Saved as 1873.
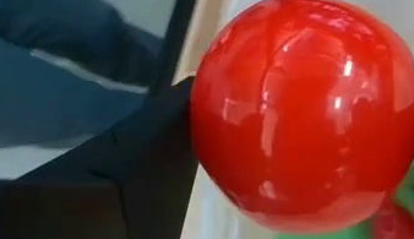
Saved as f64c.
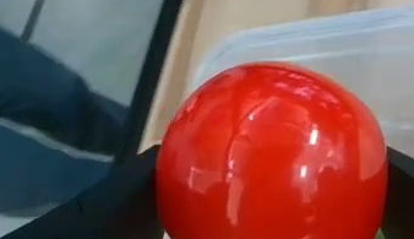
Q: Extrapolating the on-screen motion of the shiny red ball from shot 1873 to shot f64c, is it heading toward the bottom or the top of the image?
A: The bottom
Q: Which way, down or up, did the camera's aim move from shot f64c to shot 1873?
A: Down
